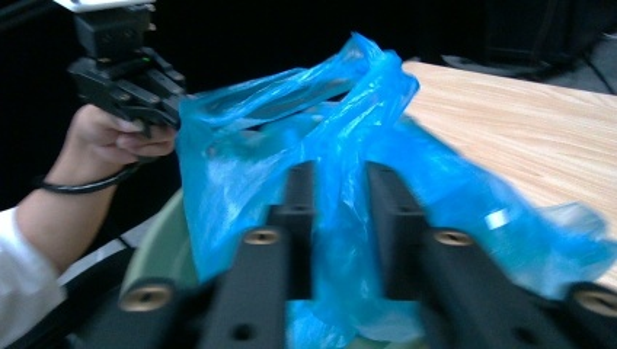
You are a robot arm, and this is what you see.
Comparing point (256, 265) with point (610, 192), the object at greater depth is point (610, 192).
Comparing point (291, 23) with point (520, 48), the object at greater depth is point (520, 48).
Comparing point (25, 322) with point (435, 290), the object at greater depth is point (25, 322).
